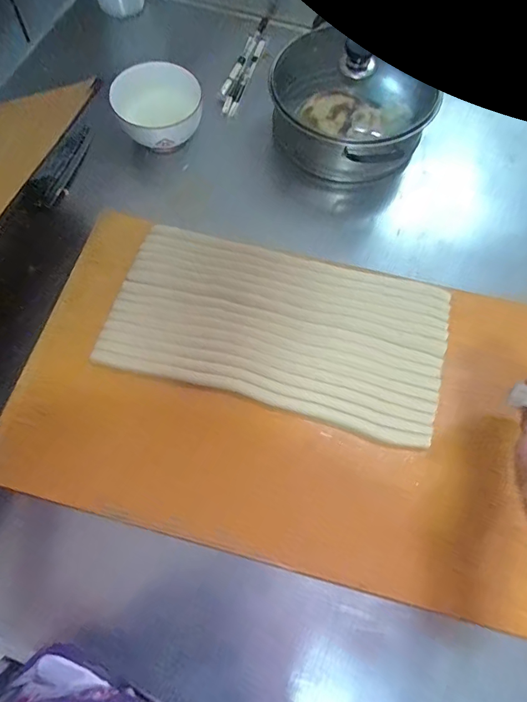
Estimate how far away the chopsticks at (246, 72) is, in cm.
76.2
